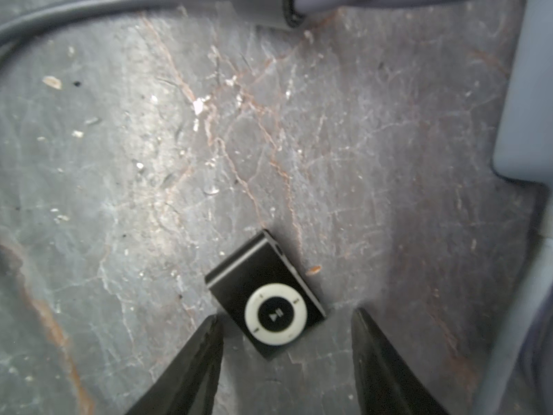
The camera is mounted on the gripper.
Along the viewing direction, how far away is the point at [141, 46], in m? 0.086 m
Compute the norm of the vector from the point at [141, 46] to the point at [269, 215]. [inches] 3.0 in
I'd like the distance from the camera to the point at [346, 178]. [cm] 9.2 cm
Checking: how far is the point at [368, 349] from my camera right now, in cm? 7.8 cm
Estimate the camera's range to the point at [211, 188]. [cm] 9.3 cm
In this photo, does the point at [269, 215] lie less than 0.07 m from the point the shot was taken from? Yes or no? No
